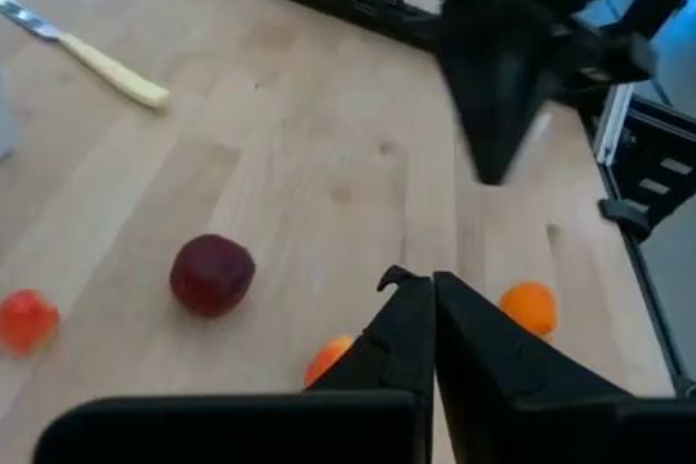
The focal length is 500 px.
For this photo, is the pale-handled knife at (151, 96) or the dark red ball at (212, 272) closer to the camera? the dark red ball
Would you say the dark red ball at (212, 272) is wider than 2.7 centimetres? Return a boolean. true
